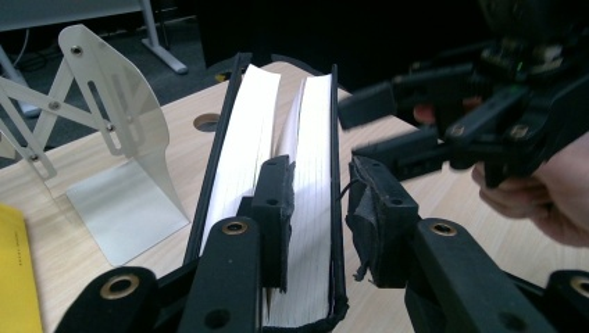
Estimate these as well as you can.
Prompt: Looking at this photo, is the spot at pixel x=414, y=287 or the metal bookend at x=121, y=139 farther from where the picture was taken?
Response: the metal bookend at x=121, y=139

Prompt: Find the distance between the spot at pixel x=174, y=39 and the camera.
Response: approx. 205.7 centimetres

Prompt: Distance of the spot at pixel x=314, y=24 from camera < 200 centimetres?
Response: yes

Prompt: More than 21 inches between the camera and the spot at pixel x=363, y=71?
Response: yes

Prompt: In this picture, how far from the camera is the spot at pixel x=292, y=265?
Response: approx. 9.3 centimetres

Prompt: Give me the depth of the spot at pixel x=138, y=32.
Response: approx. 209.4 centimetres

